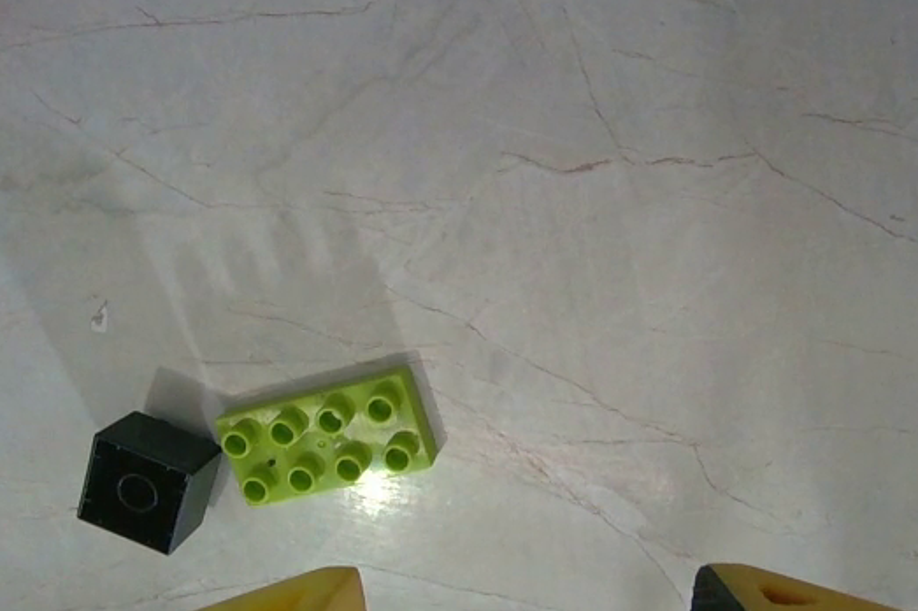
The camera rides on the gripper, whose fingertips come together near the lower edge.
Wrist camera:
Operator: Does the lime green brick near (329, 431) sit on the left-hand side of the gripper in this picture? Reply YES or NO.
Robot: YES
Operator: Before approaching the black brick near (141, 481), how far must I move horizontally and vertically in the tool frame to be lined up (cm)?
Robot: Left 11.7cm, down 5.7cm
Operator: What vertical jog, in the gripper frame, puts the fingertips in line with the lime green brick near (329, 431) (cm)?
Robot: Down 4.3cm
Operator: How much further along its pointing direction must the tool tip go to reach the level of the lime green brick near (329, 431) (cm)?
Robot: 10.6cm
